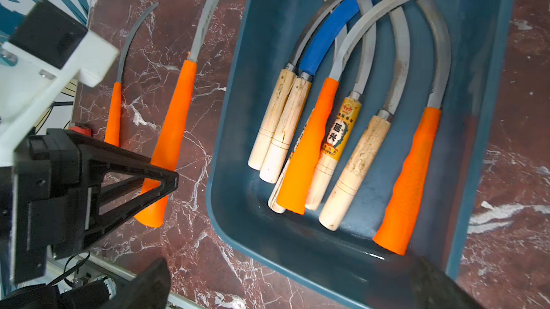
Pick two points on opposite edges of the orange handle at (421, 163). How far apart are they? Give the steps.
True size ~ 14.1 cm
Opposite edges: (387, 249), (441, 114)
Size in pixels = sqrt((441 - 387)**2 + (249 - 114)**2) = 145 px
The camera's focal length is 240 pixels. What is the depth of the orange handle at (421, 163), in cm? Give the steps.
Depth = focal length * true size / size in pixels = 240 * 14.1 / 145 = 23.3 cm
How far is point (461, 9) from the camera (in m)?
0.259
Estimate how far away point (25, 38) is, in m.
0.141
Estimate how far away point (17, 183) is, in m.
0.126
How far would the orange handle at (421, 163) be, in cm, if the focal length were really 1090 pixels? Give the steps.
Depth = focal length * true size / size in pixels = 1090 * 14.1 / 145 = 106.0 cm
